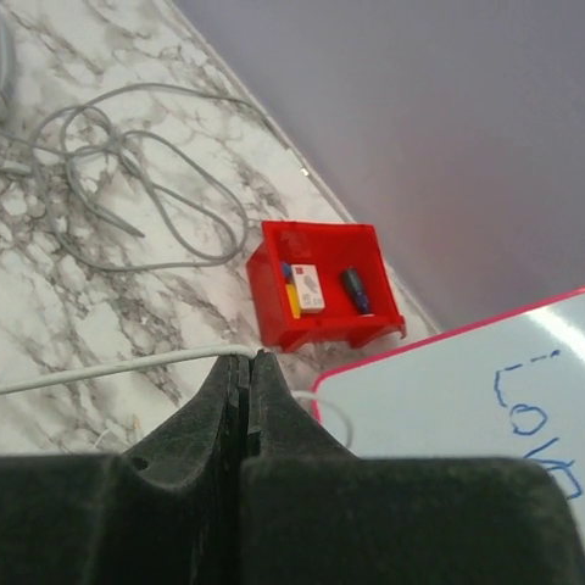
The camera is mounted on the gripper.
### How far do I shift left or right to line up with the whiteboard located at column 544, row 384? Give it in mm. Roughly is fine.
241 to the right

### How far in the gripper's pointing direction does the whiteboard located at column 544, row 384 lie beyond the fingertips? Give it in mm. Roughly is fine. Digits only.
152

